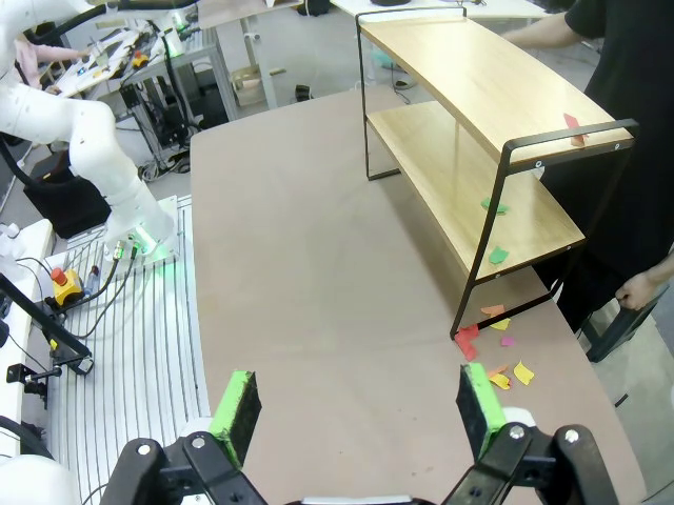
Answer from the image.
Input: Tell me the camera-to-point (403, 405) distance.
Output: I'd estimate 50.6 centimeters.
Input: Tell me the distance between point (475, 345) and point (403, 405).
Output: My estimate is 13.8 centimeters.
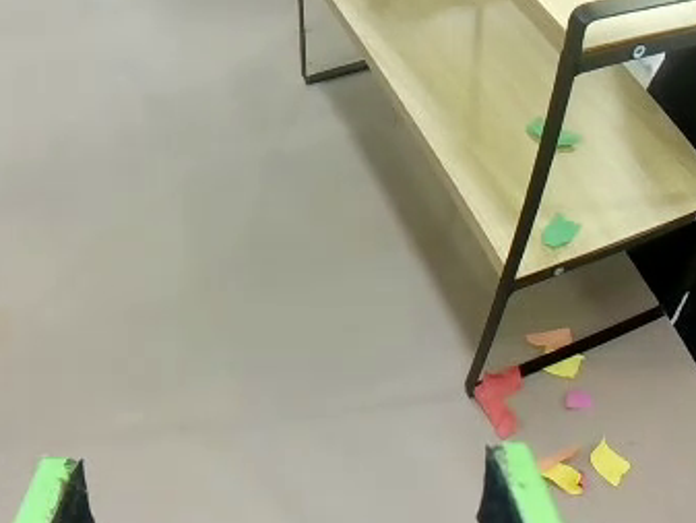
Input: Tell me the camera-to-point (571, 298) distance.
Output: I'd estimate 61.2 centimeters.
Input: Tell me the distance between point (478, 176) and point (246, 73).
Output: My estimate is 40.5 centimeters.
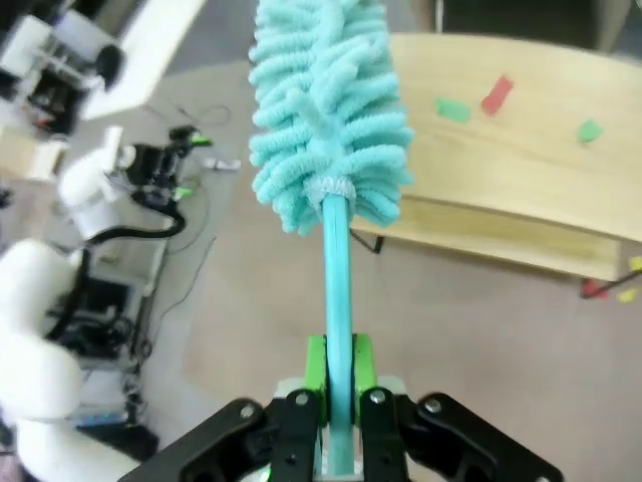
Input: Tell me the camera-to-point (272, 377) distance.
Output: I'd estimate 75.7 centimeters.
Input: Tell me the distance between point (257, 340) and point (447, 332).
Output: My estimate is 41.8 centimeters.
